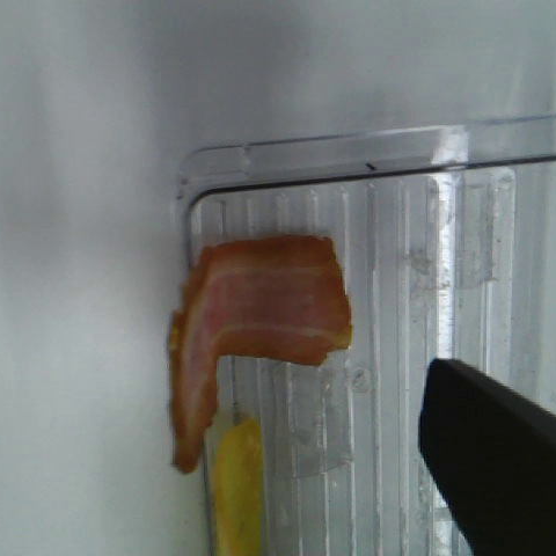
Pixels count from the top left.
Query: What distance is the slice at pixel <261, 298> from the camera at in centimetres? Number only.
Result: 21.2
Query: How much left-right adjustment before the fingers are lined up with the slice at pixel <261, 298> in centimetres? Number only. Use signs: + is left.
Result: -2.6
